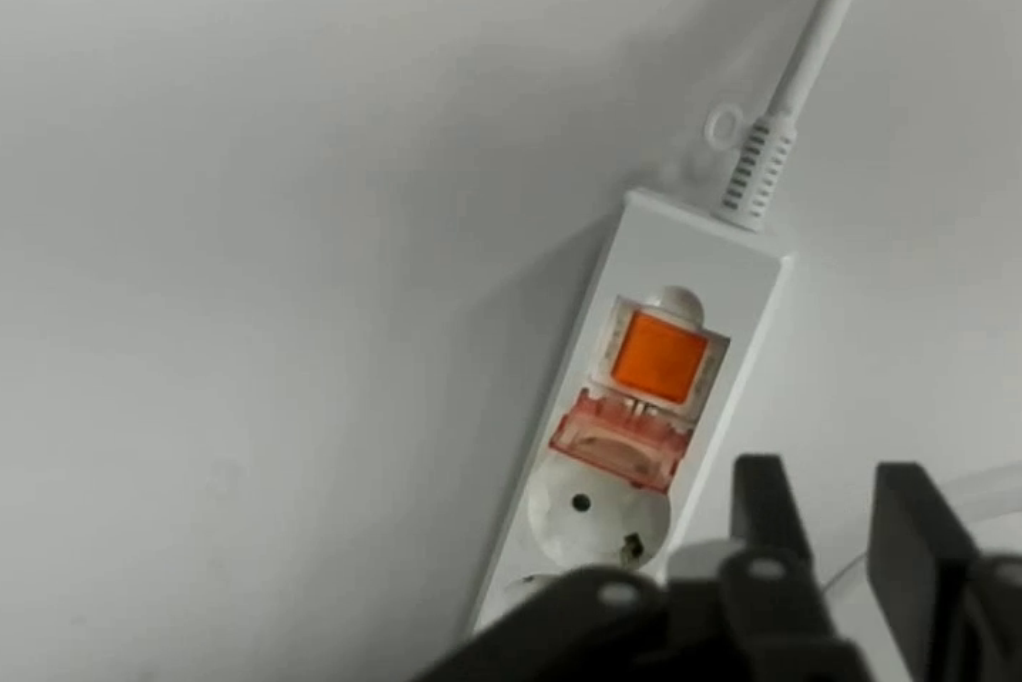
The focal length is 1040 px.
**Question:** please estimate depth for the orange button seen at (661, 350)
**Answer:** 292 mm.

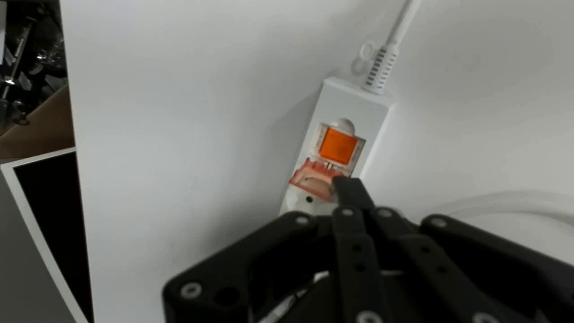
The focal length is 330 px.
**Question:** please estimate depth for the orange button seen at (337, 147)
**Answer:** 229 mm.

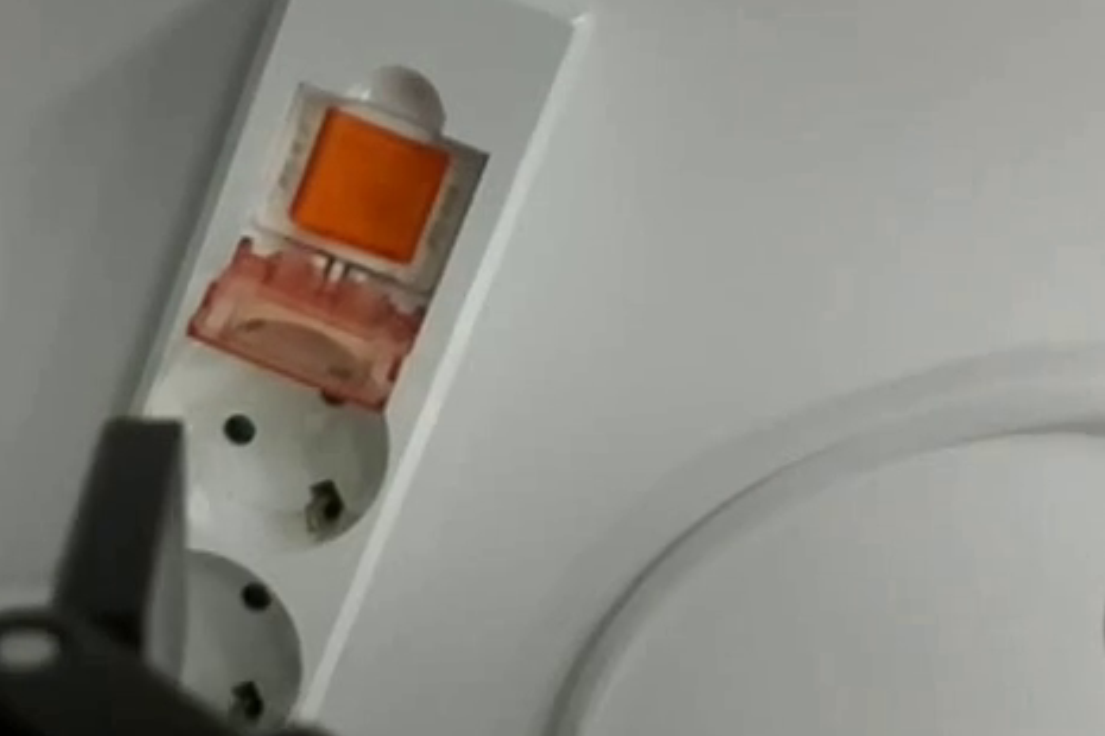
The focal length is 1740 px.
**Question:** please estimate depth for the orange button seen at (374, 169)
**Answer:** 291 mm.

